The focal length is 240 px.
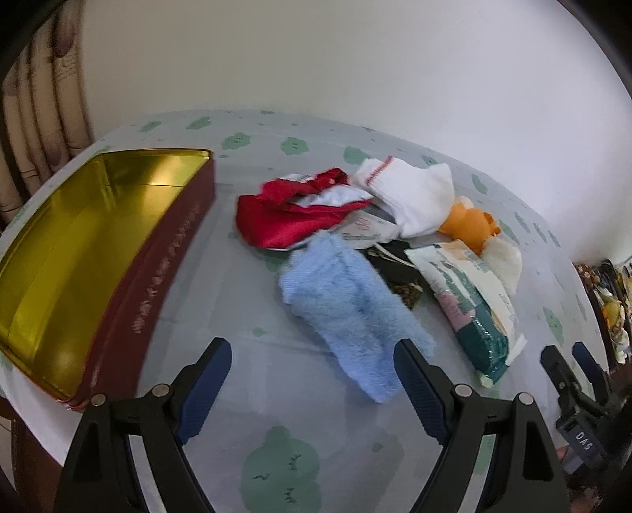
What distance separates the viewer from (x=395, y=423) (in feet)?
0.40

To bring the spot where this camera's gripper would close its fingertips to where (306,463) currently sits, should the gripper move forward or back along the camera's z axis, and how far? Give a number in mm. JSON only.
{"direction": "back", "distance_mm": 29}

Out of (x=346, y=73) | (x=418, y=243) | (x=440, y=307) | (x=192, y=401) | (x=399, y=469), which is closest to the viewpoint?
(x=192, y=401)

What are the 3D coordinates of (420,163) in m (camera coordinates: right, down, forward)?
(0.193, -0.192, 0.373)

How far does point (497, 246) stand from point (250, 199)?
0.25m

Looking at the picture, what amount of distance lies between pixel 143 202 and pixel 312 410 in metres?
0.25

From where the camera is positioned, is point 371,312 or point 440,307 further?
point 440,307

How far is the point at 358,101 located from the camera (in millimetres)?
395

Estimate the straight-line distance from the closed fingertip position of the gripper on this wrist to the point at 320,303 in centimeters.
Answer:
2.7

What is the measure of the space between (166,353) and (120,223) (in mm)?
156

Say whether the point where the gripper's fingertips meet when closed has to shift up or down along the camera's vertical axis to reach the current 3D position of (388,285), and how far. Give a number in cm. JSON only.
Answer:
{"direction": "up", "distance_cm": 2.3}

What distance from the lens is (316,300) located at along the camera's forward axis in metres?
0.15

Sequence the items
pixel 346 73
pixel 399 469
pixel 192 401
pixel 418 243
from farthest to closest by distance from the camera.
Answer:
pixel 346 73
pixel 418 243
pixel 399 469
pixel 192 401

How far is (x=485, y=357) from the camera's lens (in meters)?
0.14

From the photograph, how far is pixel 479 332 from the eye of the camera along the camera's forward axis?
0.15 meters

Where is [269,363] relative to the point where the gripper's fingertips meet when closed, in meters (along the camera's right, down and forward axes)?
(-0.026, 0.022, 0.008)

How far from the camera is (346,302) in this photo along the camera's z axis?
15.2cm

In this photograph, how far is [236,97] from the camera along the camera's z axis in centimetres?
40.3

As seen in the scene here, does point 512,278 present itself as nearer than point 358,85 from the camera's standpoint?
Yes

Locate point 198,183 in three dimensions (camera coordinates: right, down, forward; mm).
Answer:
(-97, -74, 179)

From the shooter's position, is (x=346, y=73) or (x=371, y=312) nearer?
(x=371, y=312)

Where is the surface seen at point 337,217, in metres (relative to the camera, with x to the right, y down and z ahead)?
(0.020, -0.044, 0.195)

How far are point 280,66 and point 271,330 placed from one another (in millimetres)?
483

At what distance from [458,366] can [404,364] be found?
0.10 metres

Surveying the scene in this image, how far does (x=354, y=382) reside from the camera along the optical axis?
138 mm

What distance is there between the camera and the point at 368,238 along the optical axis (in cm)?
20.4

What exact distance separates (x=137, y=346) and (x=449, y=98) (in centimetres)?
60.4
